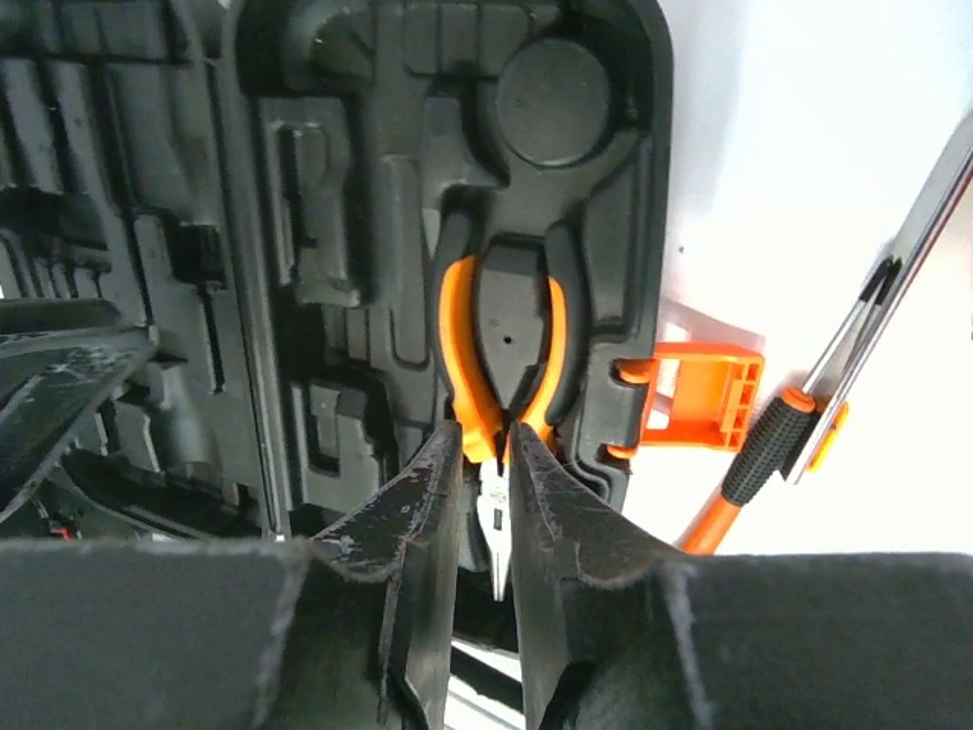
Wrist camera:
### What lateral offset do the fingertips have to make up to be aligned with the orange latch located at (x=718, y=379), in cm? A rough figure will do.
right by 8 cm

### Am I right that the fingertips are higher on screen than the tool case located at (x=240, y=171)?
nope

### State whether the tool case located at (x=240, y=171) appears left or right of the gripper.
left

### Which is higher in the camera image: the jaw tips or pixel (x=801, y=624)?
the jaw tips

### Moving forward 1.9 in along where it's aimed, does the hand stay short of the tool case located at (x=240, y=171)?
yep

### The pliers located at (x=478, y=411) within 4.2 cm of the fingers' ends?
nope

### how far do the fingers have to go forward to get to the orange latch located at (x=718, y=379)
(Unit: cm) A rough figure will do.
approximately 4 cm

